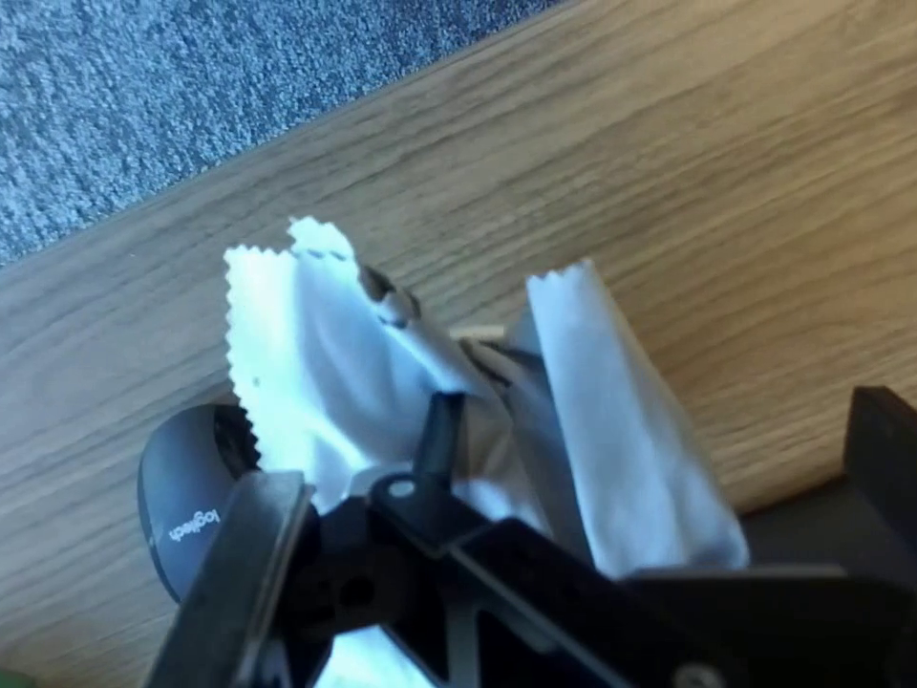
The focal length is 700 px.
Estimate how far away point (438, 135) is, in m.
0.242
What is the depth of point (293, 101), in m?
0.958
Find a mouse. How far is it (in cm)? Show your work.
Position in the image: (201, 450)
Endpoints: (149, 549), (229, 405)
Size in pixels = √((229 - 149)² + (549 - 405)²) = 165 px
Physical size ≈ 5.6 cm
Depth = focal length · physical size / size in pixels = 700 · 5.6 / 165 = 23.8 cm
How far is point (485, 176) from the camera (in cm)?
24.5
